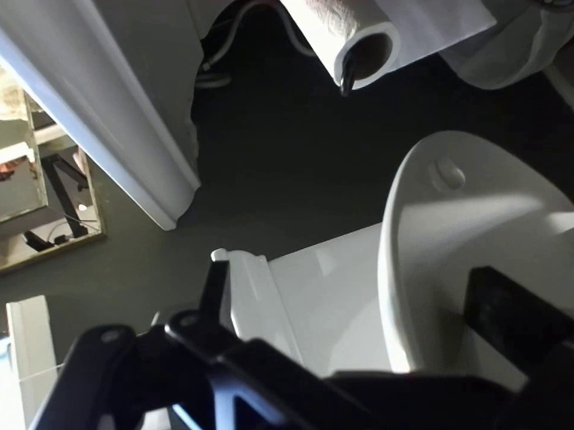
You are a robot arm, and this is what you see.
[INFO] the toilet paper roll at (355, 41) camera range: 12 inches.
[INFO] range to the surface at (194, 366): 4 inches.
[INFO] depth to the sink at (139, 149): 25 inches.
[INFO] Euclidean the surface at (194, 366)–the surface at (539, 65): 27 inches.
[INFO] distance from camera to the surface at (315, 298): 22 inches.
